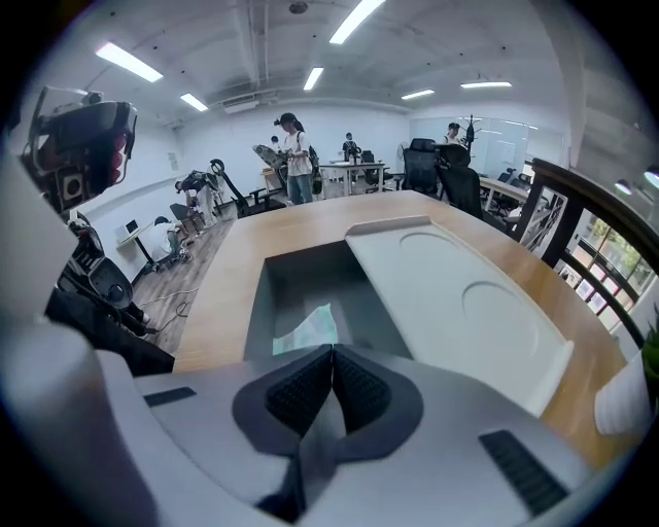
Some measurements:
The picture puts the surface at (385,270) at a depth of 15 cm.
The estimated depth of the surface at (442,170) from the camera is 91 cm.
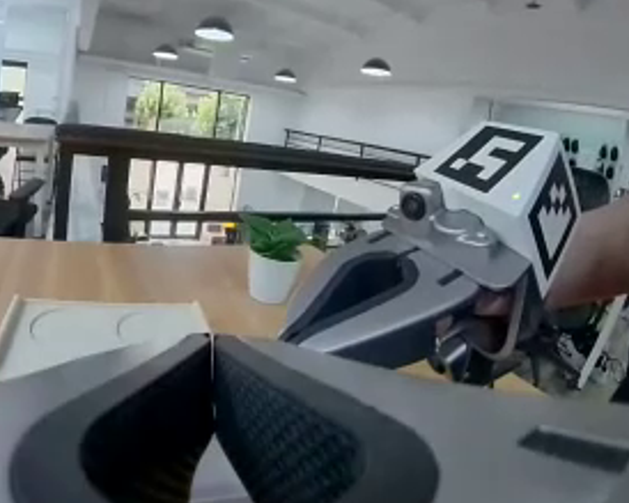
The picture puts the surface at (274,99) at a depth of 670 cm.
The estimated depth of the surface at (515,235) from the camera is 18 cm.
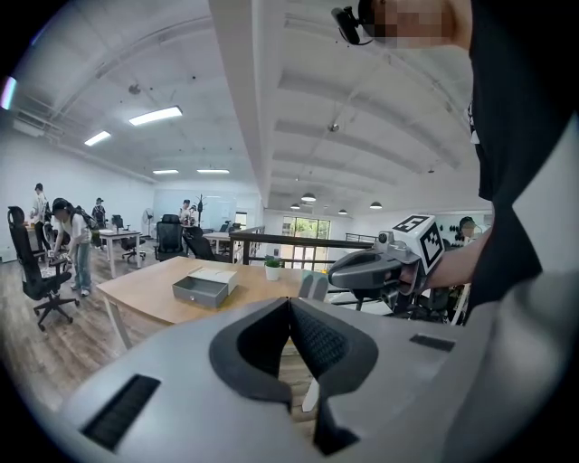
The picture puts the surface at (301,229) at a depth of 690 cm.
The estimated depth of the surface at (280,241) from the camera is 136 cm.
